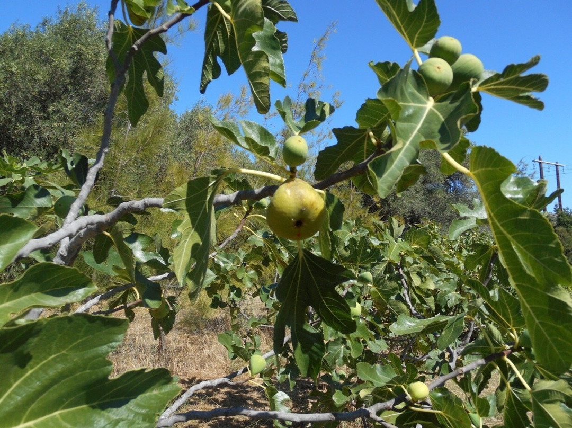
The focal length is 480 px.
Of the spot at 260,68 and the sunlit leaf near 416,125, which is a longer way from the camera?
The spot at 260,68.
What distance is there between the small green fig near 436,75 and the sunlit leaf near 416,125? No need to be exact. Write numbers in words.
Seventy millimetres.
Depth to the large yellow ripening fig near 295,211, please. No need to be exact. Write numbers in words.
Four hundred three millimetres.
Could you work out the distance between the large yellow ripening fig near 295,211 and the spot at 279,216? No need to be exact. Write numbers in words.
Fifteen millimetres.
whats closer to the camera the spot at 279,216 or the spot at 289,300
The spot at 279,216.
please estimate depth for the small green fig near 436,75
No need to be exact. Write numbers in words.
Three hundred ninety-five millimetres.
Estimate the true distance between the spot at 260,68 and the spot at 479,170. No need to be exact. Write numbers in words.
Two hundred twenty-six millimetres.
